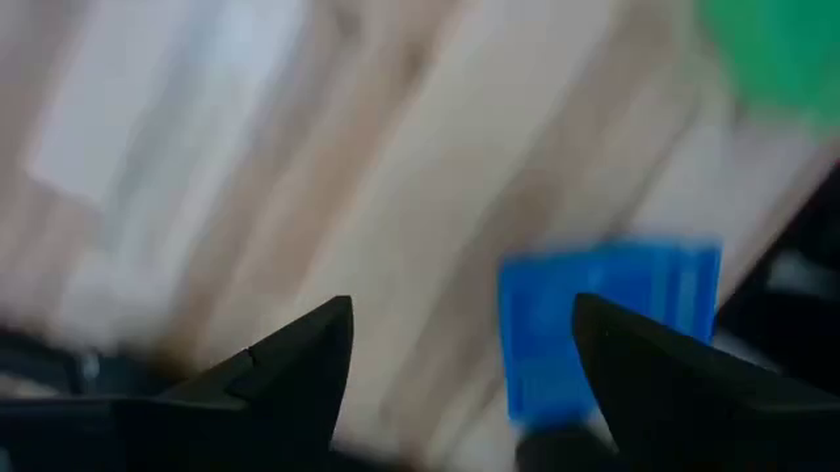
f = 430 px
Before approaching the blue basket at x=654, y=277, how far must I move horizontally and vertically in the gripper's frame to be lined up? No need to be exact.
The gripper should go 16cm to the right and 8cm down.

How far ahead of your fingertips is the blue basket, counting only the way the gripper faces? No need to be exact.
20cm ahead.

